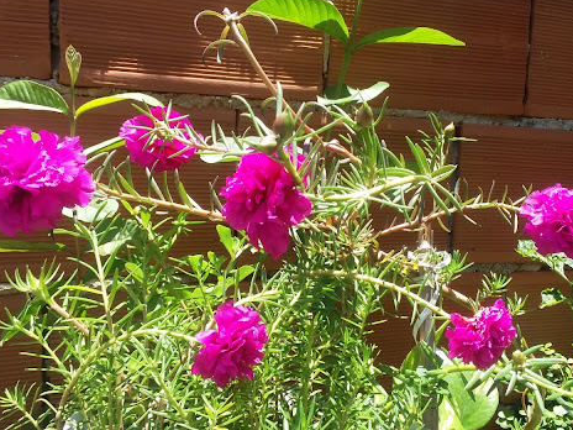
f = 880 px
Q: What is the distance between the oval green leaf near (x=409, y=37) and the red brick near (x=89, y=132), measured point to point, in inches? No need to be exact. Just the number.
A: 7
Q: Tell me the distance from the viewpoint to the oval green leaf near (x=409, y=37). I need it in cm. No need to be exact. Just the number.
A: 48
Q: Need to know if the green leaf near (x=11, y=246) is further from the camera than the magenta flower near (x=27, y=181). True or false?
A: True
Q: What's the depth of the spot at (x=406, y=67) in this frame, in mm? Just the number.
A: 545
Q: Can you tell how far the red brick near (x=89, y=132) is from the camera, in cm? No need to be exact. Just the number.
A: 48
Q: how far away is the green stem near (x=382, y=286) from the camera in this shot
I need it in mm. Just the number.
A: 400
